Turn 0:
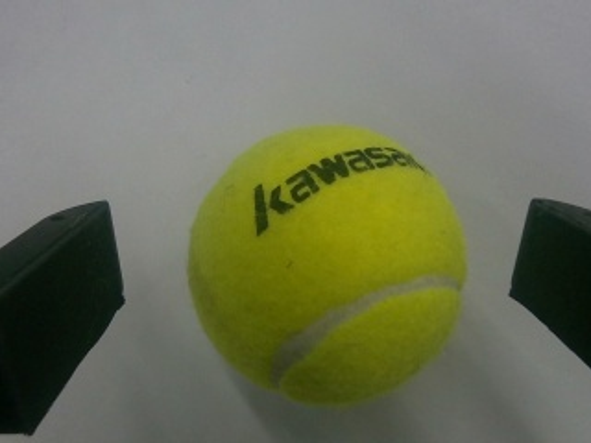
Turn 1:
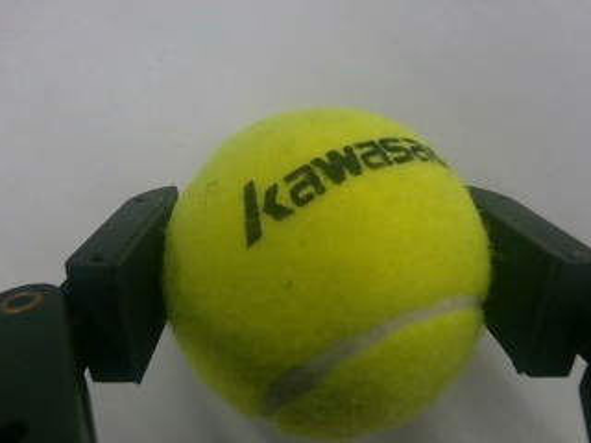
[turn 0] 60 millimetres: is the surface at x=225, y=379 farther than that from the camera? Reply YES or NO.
YES

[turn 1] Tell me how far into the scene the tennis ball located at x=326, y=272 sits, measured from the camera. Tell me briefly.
Depth: 62 millimetres.

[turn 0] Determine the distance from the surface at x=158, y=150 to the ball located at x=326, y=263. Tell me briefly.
Best guess: 105 millimetres.

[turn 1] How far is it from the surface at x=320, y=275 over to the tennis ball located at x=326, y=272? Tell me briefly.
Around 1 millimetre.

